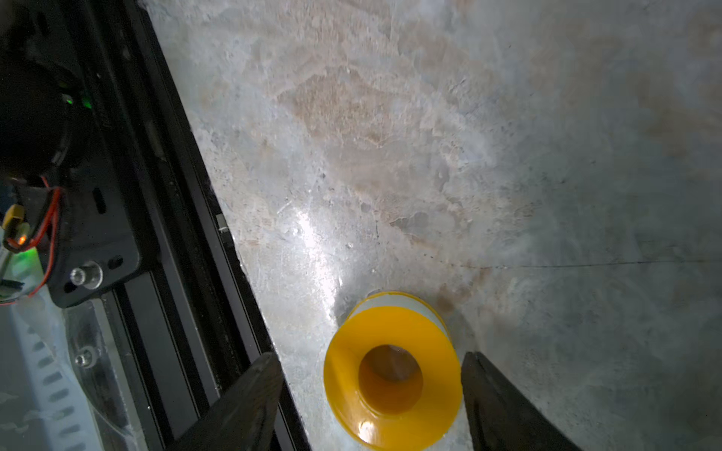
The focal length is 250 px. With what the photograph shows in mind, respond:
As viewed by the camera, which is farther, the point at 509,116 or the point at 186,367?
the point at 186,367

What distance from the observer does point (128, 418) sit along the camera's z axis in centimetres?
15.2

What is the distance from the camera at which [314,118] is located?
139mm

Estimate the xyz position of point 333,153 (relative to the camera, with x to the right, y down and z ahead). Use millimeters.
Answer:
(-18, -35, 137)

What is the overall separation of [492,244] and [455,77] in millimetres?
79

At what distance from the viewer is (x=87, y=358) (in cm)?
15.6

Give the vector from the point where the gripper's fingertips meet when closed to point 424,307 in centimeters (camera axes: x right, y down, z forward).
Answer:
(2.7, -1.4, 2.4)

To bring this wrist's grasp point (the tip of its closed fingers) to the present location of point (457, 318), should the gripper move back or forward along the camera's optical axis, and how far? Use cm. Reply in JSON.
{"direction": "forward", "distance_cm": 3.1}

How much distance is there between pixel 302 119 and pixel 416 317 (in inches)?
4.41

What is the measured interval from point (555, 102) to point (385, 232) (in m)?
0.10

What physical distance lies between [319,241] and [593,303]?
0.441ft

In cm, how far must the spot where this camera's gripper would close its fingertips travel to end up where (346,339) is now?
1.9

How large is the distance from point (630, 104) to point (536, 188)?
5.3 centimetres

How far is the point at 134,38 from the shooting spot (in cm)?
16.0

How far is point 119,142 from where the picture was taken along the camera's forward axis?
0.15 m

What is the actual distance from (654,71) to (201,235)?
0.24 metres

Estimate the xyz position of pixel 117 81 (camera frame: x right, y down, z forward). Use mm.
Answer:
(-155, -82, 157)

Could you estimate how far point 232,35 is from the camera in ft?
0.48

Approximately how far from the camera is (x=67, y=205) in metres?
0.15

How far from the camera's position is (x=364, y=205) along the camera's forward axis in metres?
0.13

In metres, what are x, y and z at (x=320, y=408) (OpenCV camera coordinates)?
(-0.025, 0.095, 0.138)

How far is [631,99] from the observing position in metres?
0.11

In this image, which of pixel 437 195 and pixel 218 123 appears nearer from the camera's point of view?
pixel 437 195

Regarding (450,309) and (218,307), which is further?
(218,307)

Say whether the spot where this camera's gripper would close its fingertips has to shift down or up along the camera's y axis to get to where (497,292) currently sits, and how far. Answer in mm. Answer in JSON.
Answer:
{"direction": "up", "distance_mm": 19}
